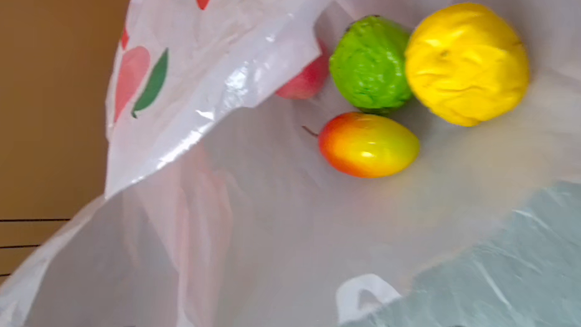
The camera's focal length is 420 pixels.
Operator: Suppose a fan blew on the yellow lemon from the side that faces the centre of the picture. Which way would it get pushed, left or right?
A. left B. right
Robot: B. right
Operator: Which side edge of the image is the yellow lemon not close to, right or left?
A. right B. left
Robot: B. left
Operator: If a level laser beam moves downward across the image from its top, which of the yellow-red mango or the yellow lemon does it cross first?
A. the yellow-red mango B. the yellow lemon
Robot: B. the yellow lemon
